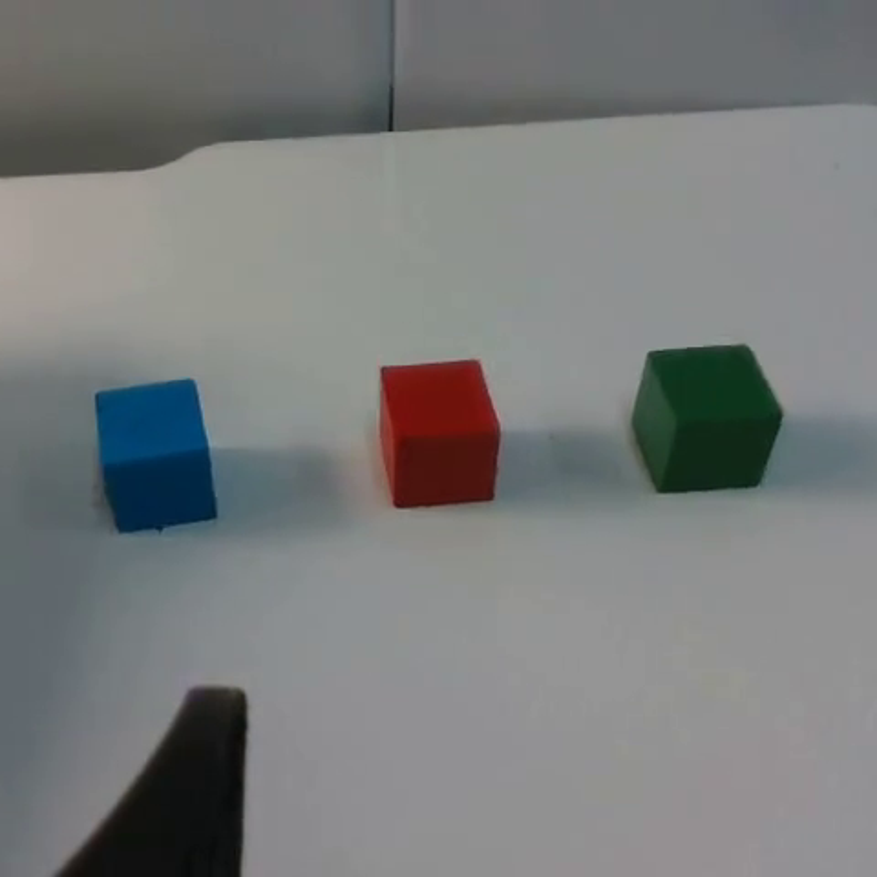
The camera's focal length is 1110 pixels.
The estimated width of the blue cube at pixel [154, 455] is 49 mm.
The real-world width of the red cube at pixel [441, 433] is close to 58 mm.
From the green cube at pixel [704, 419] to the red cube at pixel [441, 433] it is 116 mm.
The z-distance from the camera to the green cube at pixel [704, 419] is 500 mm.
